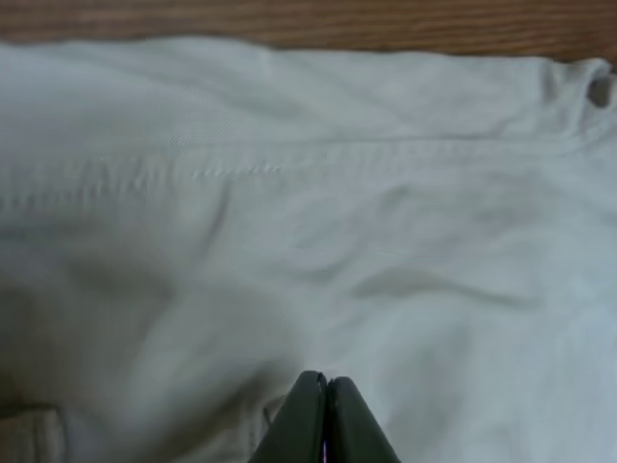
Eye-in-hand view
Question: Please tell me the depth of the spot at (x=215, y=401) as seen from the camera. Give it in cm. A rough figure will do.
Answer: Approximately 14 cm.

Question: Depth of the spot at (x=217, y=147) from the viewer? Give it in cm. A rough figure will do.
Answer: It's roughly 15 cm from the lens.

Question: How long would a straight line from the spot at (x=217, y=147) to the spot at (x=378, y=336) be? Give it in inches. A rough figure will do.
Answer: 3 in or so.

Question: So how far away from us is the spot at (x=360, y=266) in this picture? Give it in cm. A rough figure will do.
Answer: Around 17 cm.

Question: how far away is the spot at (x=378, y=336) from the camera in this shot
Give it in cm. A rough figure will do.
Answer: Roughly 17 cm.

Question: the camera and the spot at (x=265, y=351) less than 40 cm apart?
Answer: yes

